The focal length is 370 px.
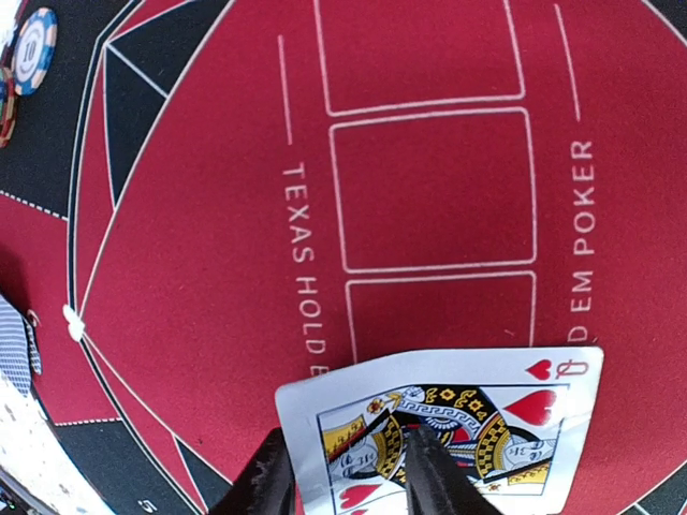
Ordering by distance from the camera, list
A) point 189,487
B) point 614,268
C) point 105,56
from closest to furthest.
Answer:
point 614,268 → point 105,56 → point 189,487

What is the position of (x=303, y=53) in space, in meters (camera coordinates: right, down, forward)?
(-0.010, -0.049, 0.079)

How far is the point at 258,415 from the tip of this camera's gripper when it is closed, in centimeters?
3.2

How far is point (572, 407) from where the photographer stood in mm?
80

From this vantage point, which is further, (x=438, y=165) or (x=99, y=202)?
(x=99, y=202)

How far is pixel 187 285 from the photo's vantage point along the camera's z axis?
0.102m

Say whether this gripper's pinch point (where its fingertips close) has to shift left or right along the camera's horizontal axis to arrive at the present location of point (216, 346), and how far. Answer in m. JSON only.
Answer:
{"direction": "left", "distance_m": 0.040}

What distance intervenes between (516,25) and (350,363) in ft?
0.305

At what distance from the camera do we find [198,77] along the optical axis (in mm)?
87

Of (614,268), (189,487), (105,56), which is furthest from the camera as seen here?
(189,487)

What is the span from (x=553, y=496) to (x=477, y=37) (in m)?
0.133

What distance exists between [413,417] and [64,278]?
141 millimetres

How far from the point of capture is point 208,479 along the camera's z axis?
12.2 cm

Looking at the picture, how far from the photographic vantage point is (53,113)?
10.6 centimetres

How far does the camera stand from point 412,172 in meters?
0.079

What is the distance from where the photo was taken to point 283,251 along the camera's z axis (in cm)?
9.1

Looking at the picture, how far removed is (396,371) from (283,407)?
0.030m

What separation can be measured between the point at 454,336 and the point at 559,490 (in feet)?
0.228

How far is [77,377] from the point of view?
134 mm

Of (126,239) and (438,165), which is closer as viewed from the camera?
(438,165)

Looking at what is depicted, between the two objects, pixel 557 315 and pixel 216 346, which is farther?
pixel 216 346

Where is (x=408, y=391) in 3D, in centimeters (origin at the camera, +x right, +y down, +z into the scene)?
(1.6, 3.5, 9.0)

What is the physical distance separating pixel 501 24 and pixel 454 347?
0.255 feet

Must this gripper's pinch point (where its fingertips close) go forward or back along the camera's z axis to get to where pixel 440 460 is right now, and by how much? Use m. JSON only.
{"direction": "back", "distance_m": 0.022}

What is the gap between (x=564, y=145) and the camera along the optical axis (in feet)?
0.226

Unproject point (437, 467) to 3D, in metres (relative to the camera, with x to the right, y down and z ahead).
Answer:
(0.020, 0.046, 0.069)

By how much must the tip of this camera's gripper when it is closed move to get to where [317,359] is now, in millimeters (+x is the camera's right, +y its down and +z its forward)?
(-9, -24, 2)
